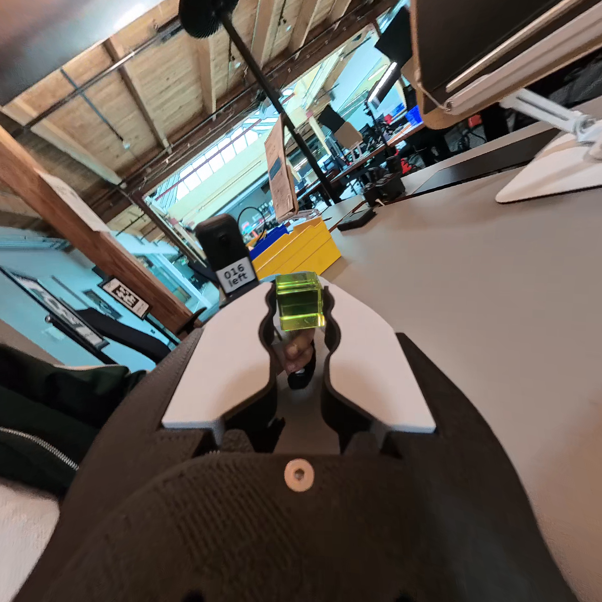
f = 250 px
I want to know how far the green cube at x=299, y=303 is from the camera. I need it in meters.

Roughly 0.13 m.

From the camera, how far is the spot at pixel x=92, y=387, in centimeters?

Close to 36 cm.

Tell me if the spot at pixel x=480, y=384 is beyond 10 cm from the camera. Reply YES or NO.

YES.

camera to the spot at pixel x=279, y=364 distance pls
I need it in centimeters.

I'd say 26 cm.

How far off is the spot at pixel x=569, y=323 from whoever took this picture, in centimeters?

Close to 17 cm.

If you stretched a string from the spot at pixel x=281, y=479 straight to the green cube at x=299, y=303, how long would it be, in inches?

Approximately 4 in.

